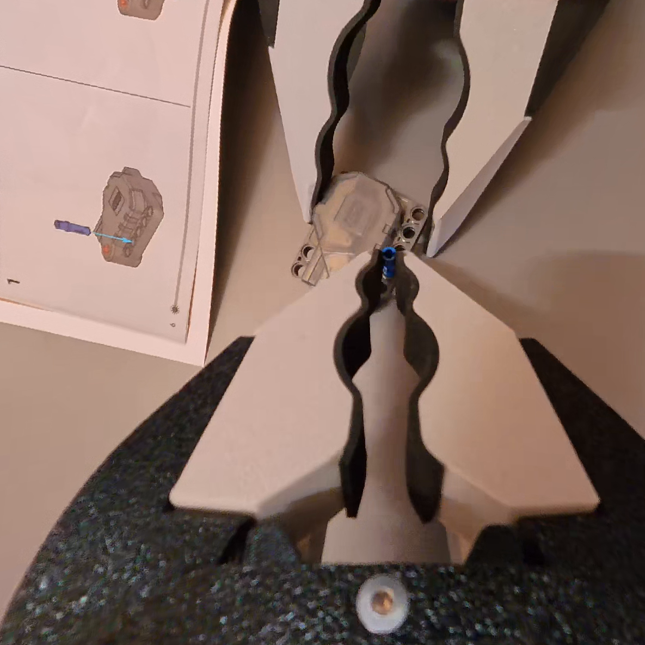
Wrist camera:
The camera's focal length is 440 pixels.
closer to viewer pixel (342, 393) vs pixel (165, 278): pixel (342, 393)
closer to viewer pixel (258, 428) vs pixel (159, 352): pixel (258, 428)
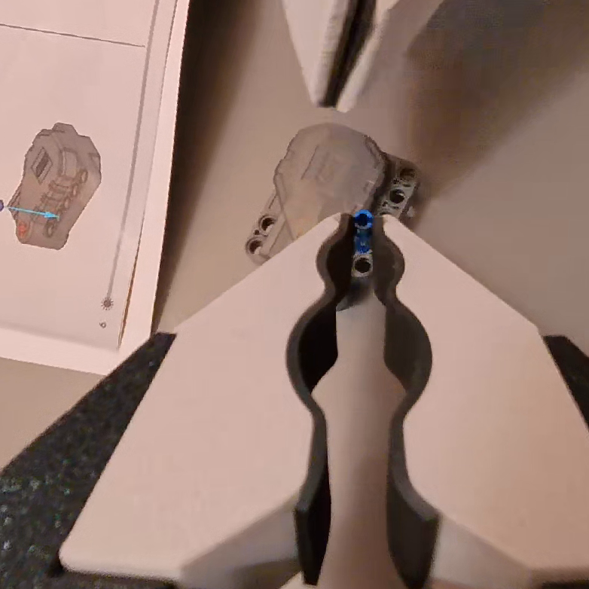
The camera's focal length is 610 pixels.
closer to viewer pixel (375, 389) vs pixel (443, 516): pixel (443, 516)
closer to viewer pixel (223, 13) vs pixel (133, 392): pixel (133, 392)
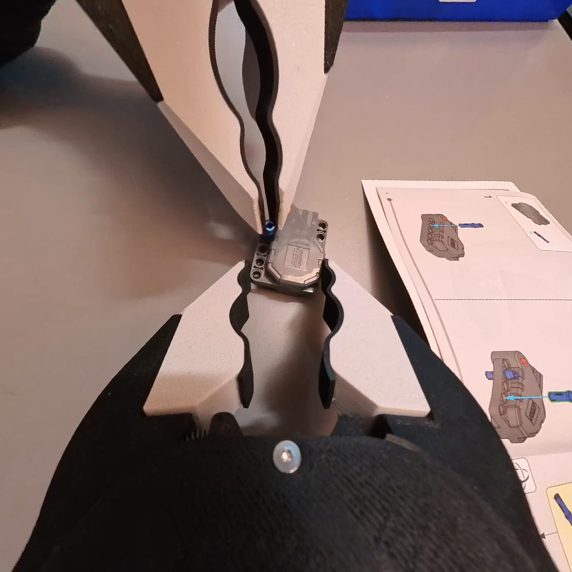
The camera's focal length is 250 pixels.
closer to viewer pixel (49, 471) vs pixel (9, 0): pixel (49, 471)
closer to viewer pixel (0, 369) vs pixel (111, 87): pixel (0, 369)
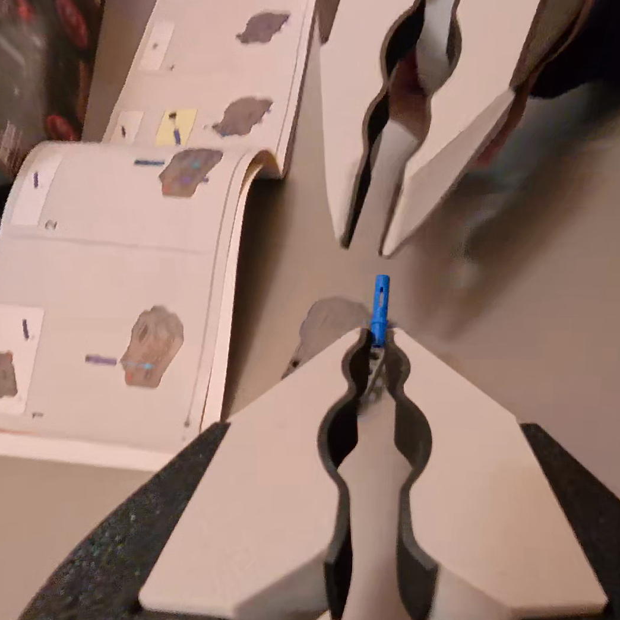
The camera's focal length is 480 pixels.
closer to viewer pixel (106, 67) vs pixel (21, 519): pixel (21, 519)
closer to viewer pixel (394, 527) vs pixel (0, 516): pixel (394, 527)
